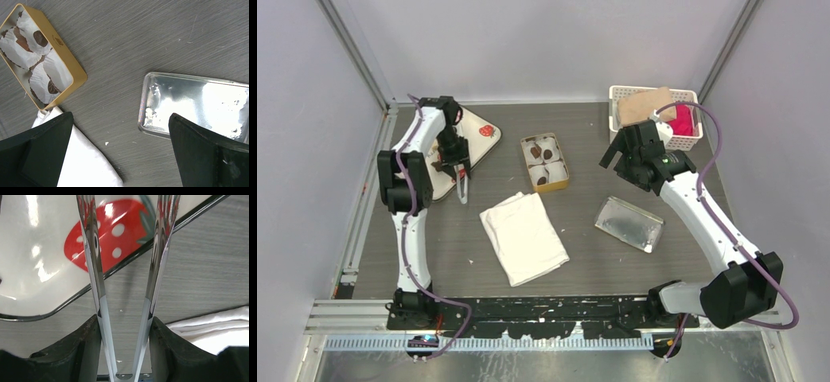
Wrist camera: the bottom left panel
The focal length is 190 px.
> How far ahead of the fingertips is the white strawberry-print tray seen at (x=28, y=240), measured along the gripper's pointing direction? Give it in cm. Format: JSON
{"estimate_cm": 2.9}
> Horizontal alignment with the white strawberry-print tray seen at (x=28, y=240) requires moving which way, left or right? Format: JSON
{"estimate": "left"}
